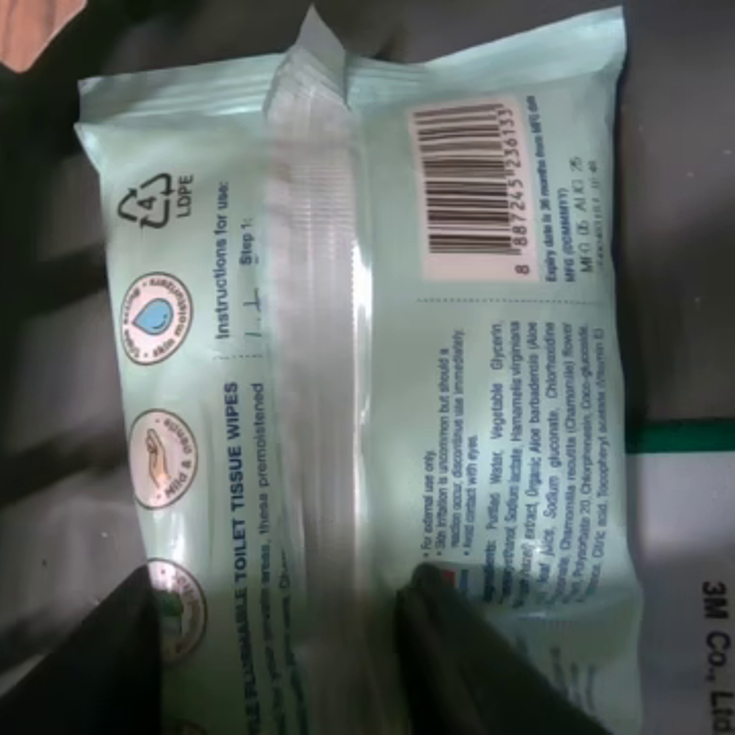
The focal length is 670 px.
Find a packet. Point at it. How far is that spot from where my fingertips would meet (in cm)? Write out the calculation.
Where the fingertips would meet: pixel (275, 602), depth ≈ 9.5 cm
Packet: pixel (356, 203), depth ≈ 9.2 cm
Ahead = object depth - fingertip depth = 9.2 - 9.5 = -0.3 cm
Right of the fingertips ≈ 1.1 cm
Down from the fingertips ≈ -5.7 cm
Distance = sqrt(ahead^2 + right^2 + down^2) = sqrt((-0.3)^2 + 1.1^2 + (-5.7)^2) = 5.8 cm
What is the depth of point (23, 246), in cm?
11.7
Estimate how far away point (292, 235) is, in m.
0.092
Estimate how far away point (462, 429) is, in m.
0.085
